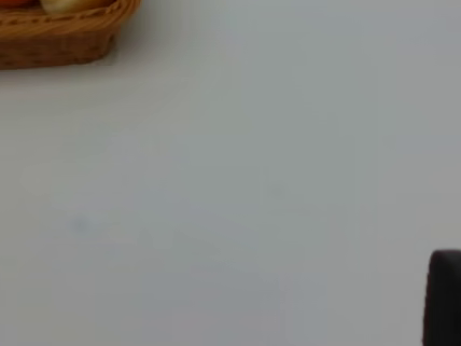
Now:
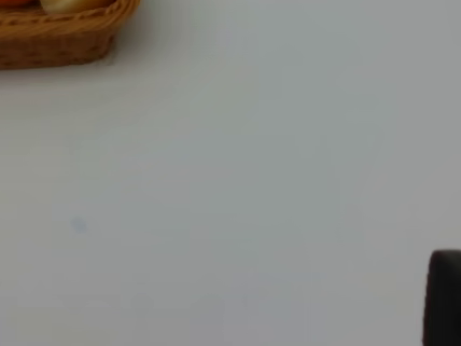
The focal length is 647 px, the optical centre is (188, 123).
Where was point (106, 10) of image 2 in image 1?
[106, 9]
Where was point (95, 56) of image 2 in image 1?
[95, 56]
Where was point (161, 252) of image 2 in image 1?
[161, 252]
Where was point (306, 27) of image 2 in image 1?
[306, 27]
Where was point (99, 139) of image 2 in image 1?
[100, 139]
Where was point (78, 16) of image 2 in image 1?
[78, 16]
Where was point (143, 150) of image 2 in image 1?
[144, 149]
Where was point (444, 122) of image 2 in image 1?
[445, 121]
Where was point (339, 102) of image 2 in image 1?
[340, 102]
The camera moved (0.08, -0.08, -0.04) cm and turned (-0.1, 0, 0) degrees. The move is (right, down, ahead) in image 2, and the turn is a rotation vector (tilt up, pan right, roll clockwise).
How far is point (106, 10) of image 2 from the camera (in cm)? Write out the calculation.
Match in image 1: (106, 9)
Lens distortion: small
With the camera's turn undone = (106, 9) rotated by (0.1, 0, 0) degrees = (106, 8)
Parallax in y = 8 − 10 = -2 px, too small to triangulate
Depth by eye ≈ 48.5 cm
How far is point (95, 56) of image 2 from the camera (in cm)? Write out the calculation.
Match in image 1: (95, 56)
Lens distortion: small
With the camera's turn undone = (95, 56) rotated by (0.1, 0, 0) degrees = (95, 55)
Parallax in y = 55 − 56 = -1 px, too small to triangulate
Depth by eye ≈ 52.9 cm
